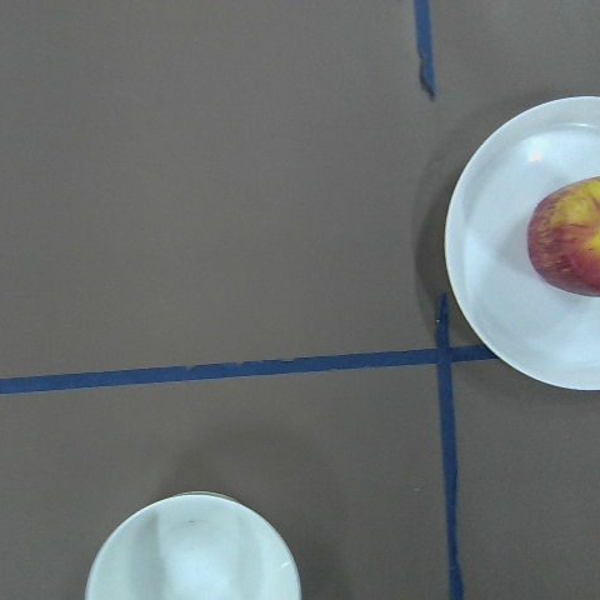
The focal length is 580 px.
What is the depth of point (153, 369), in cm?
37.2
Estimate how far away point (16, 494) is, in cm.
37.0
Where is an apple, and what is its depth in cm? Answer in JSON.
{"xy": [575, 234], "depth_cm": 32.2}
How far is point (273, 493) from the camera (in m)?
0.372
